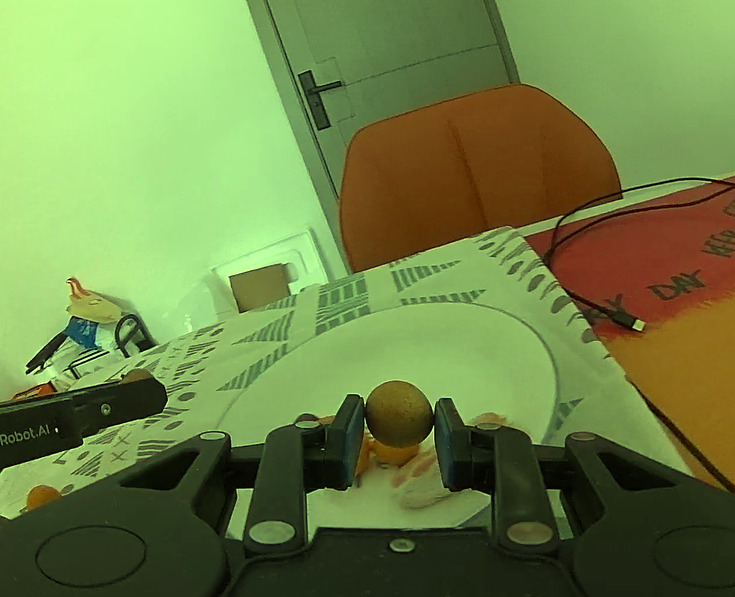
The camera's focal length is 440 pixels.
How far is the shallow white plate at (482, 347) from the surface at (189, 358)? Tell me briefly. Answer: Estimated: 0.353 meters.
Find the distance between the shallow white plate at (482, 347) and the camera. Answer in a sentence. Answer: It's about 0.264 meters away.
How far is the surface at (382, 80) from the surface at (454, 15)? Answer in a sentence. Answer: It's about 0.385 meters.
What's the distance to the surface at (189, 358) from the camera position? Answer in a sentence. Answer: I'd estimate 0.478 meters.
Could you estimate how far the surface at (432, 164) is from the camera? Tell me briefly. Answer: About 0.721 meters.
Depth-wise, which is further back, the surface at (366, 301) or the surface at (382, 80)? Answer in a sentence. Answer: The more distant is the surface at (382, 80).
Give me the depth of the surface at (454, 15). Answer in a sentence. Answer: The camera is 1.382 meters from the surface at (454, 15).
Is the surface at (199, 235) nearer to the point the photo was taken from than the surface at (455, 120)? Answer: no
